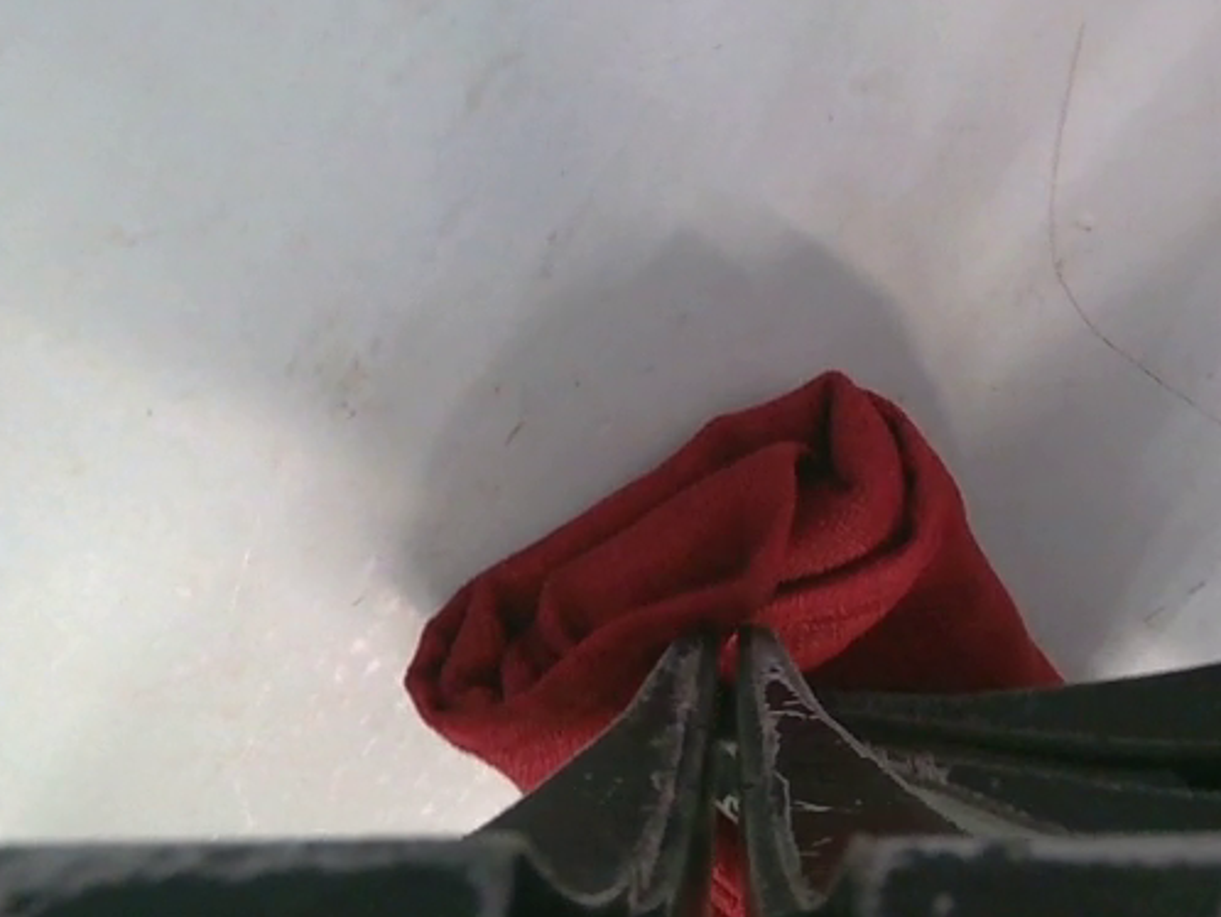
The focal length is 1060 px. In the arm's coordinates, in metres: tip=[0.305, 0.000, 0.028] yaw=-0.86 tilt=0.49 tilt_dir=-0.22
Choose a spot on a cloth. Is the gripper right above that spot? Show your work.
Cloth: at (793, 528)
Spot straight below the gripper: (672, 563)
Error right in the image ≈ 0.012 m
Error up in the image ≈ 0.014 m
Image right, in the arm's axes = (cos(yaw), sin(yaw)) = (cos(-0.86), sin(-0.86)) = (0.652, -0.758)
Image up, in the arm's axes = (-sin(yaw), cos(yaw)) = (0.758, 0.652)
Move = error right × image right + error up × image up = 0.012 × (0.652, -0.758) + 0.014 × (0.758, 0.652) = (0.018, 0.000) m
Target = tip + move = (0.305, 0.000) + (0.018, 0.000) = (0.323, 0.000) m
Distance to move = √(0.018² + 0.000²) = 0.018 m
Lined up (within 0.02 m)? 0.018 < 0.02, so yes
